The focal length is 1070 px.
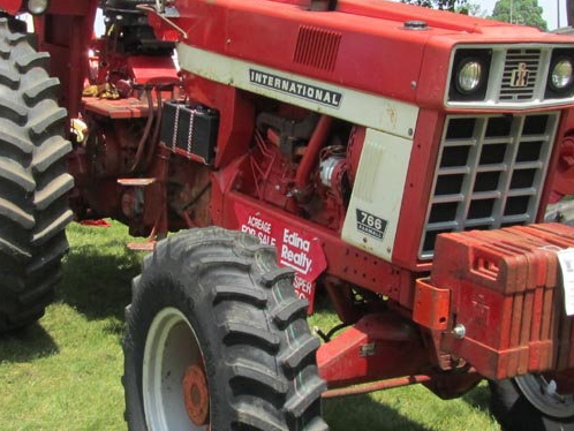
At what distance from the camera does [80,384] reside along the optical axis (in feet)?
15.9

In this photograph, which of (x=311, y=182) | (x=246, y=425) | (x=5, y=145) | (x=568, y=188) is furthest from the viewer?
(x=568, y=188)

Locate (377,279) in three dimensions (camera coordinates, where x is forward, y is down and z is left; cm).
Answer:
(386, 23, -33)

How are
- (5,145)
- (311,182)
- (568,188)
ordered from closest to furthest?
1. (311,182)
2. (5,145)
3. (568,188)

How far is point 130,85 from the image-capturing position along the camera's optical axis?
5986 mm

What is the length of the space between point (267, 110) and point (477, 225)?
114 centimetres

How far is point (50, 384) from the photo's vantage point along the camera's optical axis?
487cm

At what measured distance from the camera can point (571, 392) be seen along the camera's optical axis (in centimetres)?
414

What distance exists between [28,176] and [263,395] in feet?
6.89

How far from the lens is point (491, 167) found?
3768 mm

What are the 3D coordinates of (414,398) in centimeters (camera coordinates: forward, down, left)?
(485, 82, -58)

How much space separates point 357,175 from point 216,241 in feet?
1.89

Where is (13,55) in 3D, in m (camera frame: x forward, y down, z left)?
(5.23, -0.78, 1.33)

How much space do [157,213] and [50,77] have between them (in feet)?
2.83

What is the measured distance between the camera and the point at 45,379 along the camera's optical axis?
493cm

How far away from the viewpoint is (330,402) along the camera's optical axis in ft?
15.6

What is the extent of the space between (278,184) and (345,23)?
2.79 feet

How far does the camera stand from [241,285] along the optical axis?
11.3ft

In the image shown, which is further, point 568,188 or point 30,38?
point 568,188

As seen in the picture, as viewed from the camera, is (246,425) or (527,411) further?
(527,411)

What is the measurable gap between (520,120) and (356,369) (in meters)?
1.06

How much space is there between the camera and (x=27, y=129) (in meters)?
5.00
